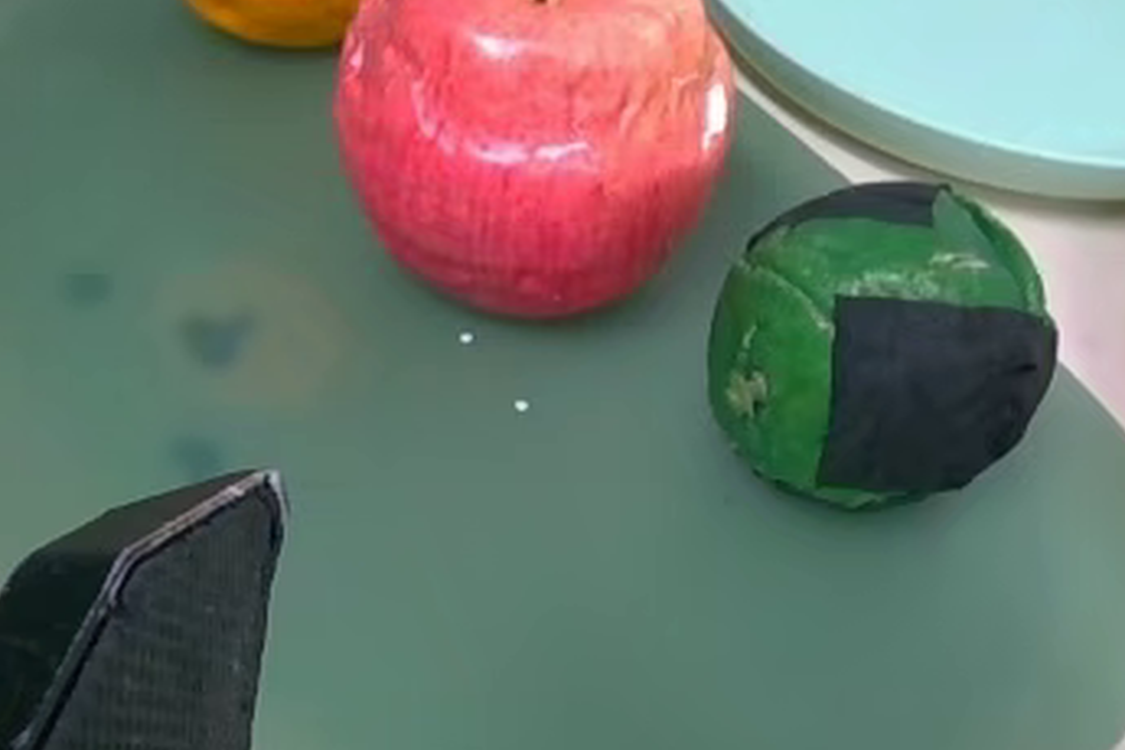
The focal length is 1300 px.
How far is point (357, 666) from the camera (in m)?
0.21
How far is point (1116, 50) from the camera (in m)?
0.38
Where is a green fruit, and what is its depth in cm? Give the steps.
Pixel: (882, 340)
Edge pixels: (709, 345), (1054, 345)
Apparent size = 1054 - 709 = 345 px
Physical size ~ 5.9 cm
Depth = focal length * physical size / apparent size = 1300 * 5.9 / 345 = 22.2 cm
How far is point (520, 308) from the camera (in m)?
0.26
